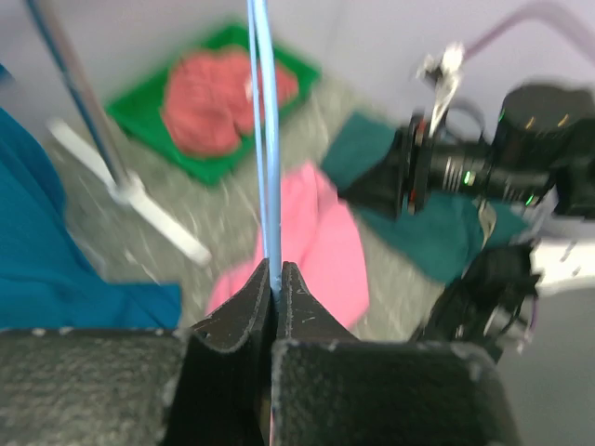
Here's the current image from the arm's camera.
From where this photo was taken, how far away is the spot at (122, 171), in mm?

552 millimeters

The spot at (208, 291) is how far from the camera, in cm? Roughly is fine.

57 centimeters

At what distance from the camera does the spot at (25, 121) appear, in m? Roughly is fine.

0.61 meters

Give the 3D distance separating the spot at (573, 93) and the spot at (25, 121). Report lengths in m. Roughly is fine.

0.76 meters

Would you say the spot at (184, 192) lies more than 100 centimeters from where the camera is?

No

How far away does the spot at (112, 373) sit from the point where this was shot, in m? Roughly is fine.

0.03 meters

